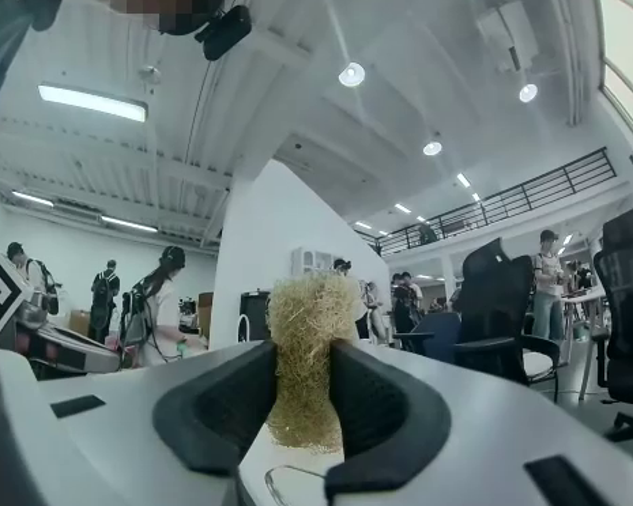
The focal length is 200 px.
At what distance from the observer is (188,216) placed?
3.762 metres

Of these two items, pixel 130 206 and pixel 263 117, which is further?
pixel 130 206

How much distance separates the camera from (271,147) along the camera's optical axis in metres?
1.850

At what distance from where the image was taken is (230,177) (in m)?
2.598

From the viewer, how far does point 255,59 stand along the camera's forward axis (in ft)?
3.821

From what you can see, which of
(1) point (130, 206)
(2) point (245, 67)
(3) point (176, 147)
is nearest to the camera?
(2) point (245, 67)

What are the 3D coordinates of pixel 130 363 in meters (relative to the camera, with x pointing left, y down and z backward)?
(1.225, 0.770, -0.989)

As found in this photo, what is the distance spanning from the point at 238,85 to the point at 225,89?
135 millimetres

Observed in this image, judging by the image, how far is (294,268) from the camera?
347.8 cm

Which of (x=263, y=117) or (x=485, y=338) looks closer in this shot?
(x=485, y=338)

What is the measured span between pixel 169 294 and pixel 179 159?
1.983 m

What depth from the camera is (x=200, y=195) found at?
10.065 ft

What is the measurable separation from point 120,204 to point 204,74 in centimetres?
345.6

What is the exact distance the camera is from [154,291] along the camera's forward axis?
1127 mm

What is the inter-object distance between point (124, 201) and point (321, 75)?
4206mm

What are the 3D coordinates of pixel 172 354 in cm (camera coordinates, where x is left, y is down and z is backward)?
(94.1, 69.0, -112.0)

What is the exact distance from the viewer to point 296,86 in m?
1.229
